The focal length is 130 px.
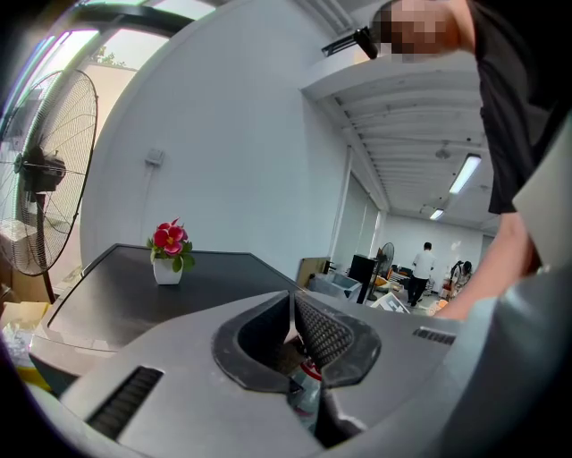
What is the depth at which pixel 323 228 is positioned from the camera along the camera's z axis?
1.71 metres

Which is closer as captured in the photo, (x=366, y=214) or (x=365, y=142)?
(x=365, y=142)

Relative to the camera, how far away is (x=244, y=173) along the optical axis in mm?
864

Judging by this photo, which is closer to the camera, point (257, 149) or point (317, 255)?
point (257, 149)

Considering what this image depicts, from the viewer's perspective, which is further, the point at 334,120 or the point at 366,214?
the point at 366,214

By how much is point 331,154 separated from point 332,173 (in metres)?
0.25

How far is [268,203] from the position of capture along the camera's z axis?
1.05 metres

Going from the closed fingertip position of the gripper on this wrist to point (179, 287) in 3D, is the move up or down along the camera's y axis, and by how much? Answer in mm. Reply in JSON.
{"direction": "down", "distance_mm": 86}

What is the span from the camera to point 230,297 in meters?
0.28

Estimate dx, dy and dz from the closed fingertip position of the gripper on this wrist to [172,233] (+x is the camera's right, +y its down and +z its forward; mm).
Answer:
(-242, -43, 108)

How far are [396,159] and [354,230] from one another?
1736mm

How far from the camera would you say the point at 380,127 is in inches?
56.27

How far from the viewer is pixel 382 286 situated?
10.744ft

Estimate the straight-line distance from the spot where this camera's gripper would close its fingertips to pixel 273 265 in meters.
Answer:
1.14

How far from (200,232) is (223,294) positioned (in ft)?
2.00

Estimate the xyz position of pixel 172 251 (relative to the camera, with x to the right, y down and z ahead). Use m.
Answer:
(-0.222, 0.046, 0.207)

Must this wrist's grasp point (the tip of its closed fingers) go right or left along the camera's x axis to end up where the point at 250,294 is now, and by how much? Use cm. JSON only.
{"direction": "left", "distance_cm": 10.7}

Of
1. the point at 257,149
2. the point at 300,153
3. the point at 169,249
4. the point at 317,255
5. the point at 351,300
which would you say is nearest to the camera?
the point at 169,249

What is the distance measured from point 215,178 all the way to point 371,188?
3.55 meters

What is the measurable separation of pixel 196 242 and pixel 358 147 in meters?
2.47

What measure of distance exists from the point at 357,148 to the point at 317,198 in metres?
1.25

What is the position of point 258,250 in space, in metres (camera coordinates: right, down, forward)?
(-0.250, 0.187, 1.063)

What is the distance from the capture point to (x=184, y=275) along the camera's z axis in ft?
1.01

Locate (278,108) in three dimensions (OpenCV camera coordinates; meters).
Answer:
(-0.095, -1.011, 0.917)

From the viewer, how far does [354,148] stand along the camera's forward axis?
184.0 centimetres

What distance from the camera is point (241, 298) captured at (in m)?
0.29

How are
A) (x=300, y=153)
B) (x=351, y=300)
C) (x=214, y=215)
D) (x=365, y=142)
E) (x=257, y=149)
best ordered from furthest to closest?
(x=365, y=142), (x=351, y=300), (x=300, y=153), (x=257, y=149), (x=214, y=215)
